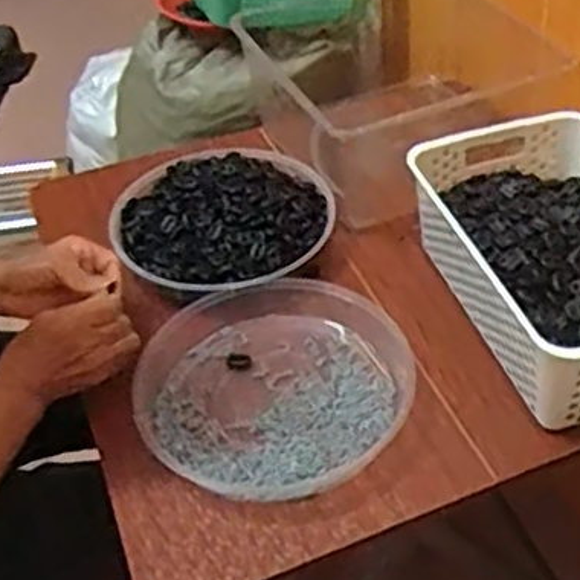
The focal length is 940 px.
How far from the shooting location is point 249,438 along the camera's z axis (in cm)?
81.6

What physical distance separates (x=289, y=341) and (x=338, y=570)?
12.42 inches

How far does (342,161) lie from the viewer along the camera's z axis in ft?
3.46

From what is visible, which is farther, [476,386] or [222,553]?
[476,386]

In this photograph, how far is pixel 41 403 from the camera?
81.2cm

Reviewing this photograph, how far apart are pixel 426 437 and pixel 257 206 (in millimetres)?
295

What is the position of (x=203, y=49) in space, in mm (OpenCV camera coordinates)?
(-129, -358, 1392)

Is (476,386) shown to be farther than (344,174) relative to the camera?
No

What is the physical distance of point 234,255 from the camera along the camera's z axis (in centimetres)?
92.4

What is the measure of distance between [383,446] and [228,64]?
0.76 meters

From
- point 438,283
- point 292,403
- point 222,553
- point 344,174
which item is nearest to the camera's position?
point 222,553

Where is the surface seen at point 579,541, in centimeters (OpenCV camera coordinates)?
(35.6, 30.9, 117.0)

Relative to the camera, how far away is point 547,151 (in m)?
0.96

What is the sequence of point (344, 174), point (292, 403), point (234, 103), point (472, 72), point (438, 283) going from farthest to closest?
point (234, 103)
point (472, 72)
point (344, 174)
point (438, 283)
point (292, 403)

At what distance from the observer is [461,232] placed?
2.776 feet

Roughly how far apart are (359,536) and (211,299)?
0.27 metres

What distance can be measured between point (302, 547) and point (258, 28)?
0.85m

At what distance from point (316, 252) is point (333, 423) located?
198 millimetres

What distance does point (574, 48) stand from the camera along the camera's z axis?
3.170 feet

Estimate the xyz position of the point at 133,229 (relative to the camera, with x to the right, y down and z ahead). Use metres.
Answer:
(-0.160, -0.063, 0.981)

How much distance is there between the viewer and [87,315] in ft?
2.69

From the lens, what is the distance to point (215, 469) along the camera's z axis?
78.9 centimetres

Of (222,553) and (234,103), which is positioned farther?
(234,103)
